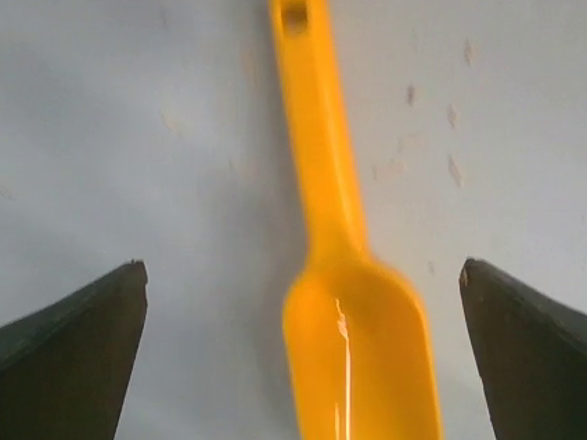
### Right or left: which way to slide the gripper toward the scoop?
Right, judging by the image.

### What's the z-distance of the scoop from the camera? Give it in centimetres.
It's roughly 22.9 cm from the lens.

